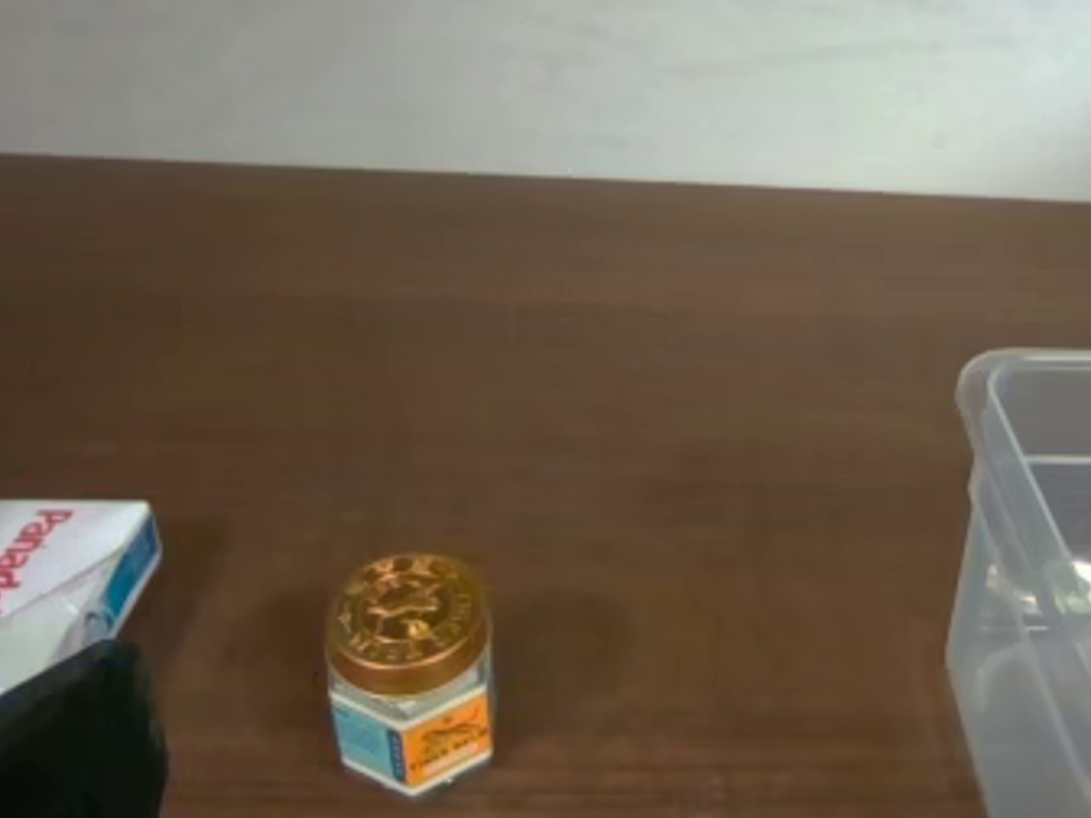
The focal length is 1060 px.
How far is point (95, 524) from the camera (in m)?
0.310
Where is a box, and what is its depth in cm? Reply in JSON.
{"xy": [30, 595], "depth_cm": 28.2}
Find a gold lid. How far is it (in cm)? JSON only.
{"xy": [410, 598], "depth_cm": 26.3}
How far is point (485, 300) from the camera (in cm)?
49.9
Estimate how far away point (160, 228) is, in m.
0.550
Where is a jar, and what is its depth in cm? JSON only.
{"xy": [410, 702], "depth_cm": 25.2}
